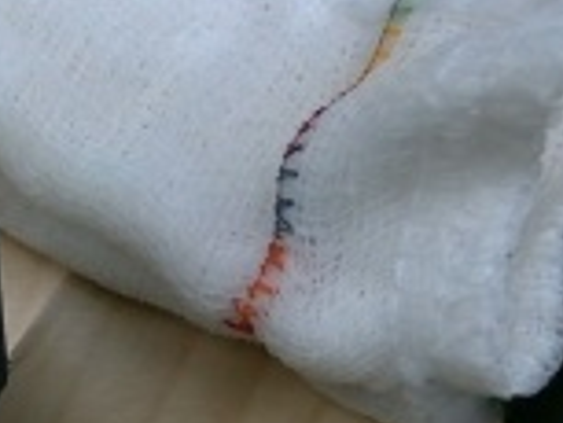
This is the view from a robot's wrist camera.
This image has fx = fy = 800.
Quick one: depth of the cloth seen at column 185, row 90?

3.5 inches

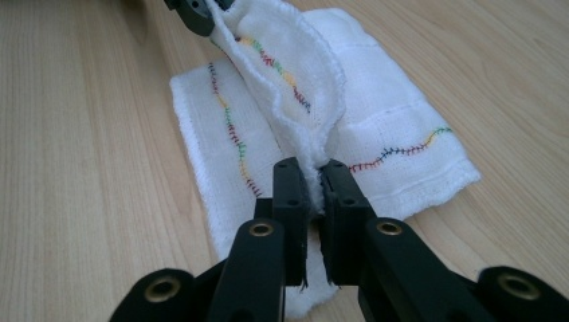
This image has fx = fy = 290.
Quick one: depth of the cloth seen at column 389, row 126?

5.8 inches

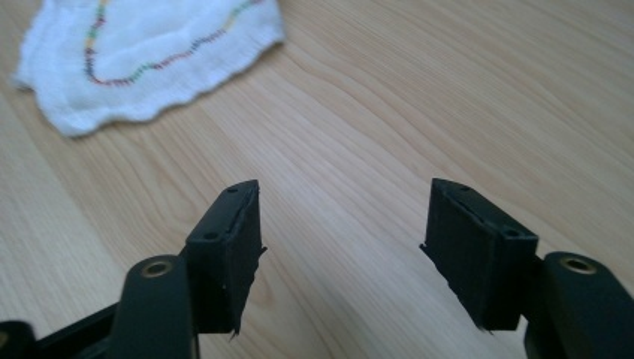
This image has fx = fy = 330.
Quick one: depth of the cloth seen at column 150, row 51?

8.1 inches

